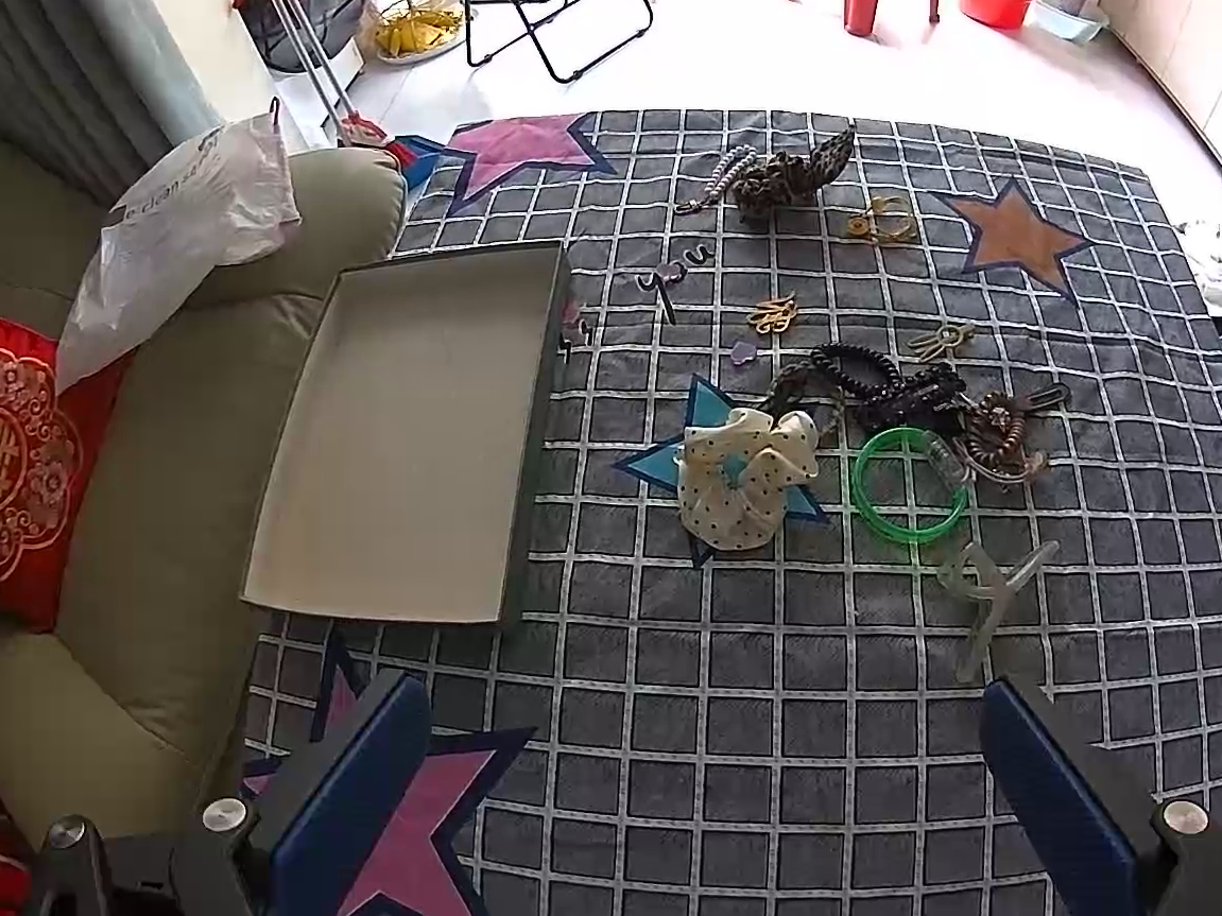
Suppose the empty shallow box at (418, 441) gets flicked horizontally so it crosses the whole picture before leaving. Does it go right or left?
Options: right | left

right

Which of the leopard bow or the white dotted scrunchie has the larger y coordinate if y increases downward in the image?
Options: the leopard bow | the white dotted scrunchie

the white dotted scrunchie

